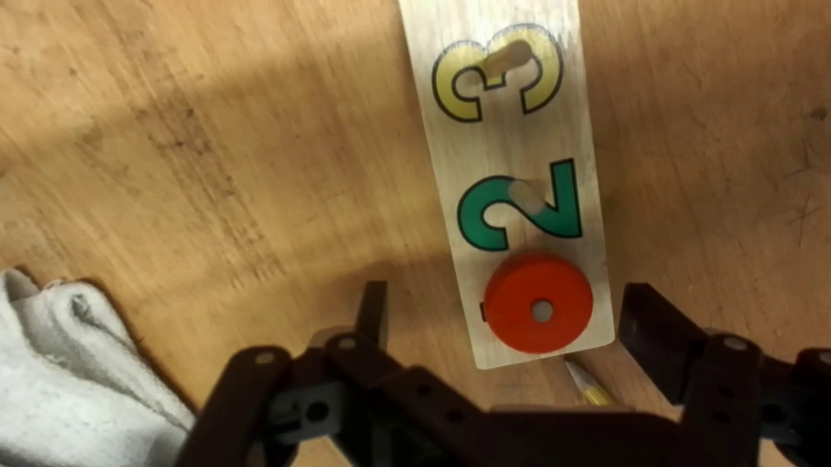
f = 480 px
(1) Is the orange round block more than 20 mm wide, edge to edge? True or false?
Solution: True
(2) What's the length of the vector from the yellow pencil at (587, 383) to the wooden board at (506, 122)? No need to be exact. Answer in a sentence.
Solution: The distance from the yellow pencil at (587, 383) to the wooden board at (506, 122) is 109 mm.
